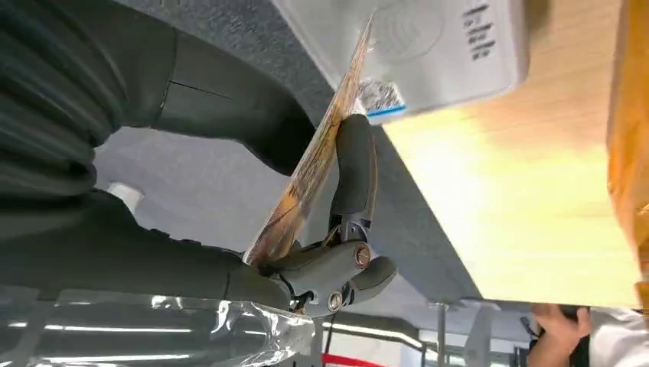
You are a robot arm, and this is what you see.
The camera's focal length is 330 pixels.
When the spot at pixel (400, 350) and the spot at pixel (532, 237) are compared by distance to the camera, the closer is the spot at pixel (532, 237).
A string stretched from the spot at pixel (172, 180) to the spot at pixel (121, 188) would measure 56cm.
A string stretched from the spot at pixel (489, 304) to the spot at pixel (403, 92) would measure 362cm.
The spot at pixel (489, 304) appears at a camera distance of 320cm.
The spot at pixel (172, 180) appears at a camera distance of 228cm.
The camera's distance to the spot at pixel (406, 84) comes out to 16cm.
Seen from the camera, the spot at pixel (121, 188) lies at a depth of 251cm.
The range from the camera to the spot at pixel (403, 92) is 16cm.
